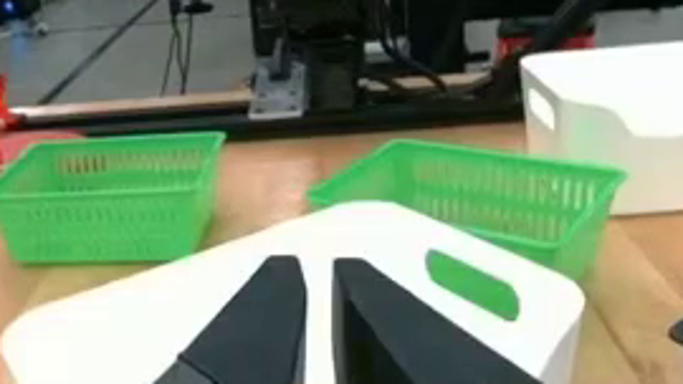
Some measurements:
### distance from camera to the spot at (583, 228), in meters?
Roughly 0.44 meters

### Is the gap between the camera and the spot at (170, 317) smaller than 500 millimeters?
Yes

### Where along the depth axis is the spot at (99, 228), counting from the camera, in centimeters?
Roughly 52 centimeters

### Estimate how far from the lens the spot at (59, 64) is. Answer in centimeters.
Roughly 348 centimeters

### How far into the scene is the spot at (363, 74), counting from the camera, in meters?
Roughly 0.78 meters

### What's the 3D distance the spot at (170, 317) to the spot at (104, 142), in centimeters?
Roughly 32 centimeters

